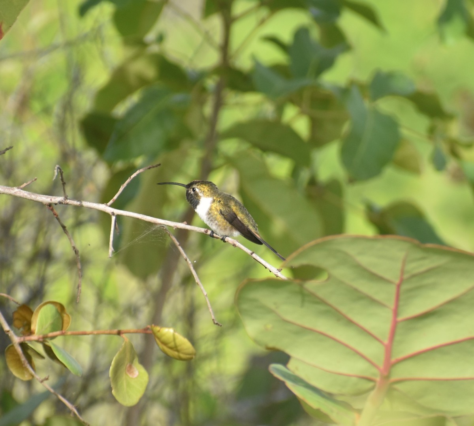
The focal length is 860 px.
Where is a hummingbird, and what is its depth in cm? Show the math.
Position in the image: (222, 212)
Opposite edges: (160, 182), (285, 259)
Span in the image = √((285 − 160)² + (259 − 182)²) = 147 px
Physical span ≈ 9.9 cm
Depth = focal length × physical span ÷ span in the image = 860 × 9.9 ÷ 147 = 57.9 cm
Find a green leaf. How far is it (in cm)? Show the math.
Position in the image: (368, 139)
Opposite edges: (355, 85), (368, 179)
Span in the image = √((368 − 355)² + (179 − 85)²) = 95 px
Physical span ≈ 7.6 cm
Depth = focal length × physical span ÷ span in the image = 860 × 7.6 ÷ 95 = 68.8 cm
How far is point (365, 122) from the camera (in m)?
0.70
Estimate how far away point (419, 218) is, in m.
0.81
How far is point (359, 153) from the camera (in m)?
0.70
